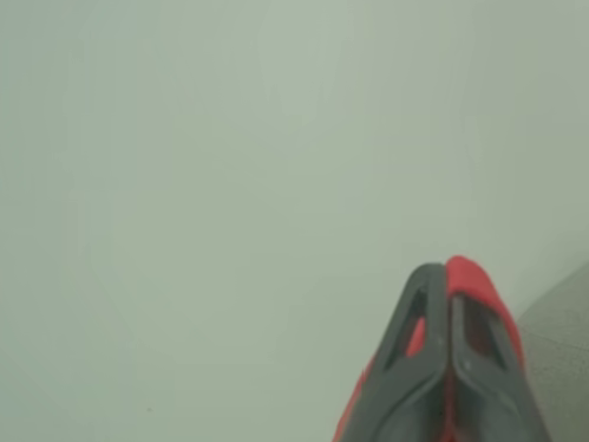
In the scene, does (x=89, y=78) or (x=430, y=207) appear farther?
(x=430, y=207)

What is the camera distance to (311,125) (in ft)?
2.119

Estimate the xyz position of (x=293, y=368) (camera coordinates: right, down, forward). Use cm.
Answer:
(0.0, 16.5, 65.0)

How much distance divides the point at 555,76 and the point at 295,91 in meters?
0.390

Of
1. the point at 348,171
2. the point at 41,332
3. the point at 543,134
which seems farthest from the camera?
the point at 543,134

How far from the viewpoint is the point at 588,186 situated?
0.805m

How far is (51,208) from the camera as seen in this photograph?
565mm

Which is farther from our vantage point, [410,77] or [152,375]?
[410,77]

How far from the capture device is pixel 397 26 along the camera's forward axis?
0.673m

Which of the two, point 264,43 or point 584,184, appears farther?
point 584,184

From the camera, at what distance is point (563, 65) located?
772 mm

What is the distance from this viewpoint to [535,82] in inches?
29.63

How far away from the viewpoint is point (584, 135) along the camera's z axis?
797 millimetres

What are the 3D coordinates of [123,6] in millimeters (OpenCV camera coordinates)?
(-146, -190, 574)

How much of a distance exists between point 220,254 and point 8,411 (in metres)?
0.227

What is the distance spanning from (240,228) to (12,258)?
0.197 metres

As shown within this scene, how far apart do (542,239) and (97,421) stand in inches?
23.28

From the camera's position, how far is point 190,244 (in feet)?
1.995

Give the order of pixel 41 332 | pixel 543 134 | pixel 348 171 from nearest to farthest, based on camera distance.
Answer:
1. pixel 41 332
2. pixel 348 171
3. pixel 543 134

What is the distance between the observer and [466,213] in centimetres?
72.4

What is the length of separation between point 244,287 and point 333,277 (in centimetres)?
10.0

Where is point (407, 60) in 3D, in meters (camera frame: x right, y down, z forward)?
(0.134, -0.189, 0.680)

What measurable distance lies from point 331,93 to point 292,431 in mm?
380
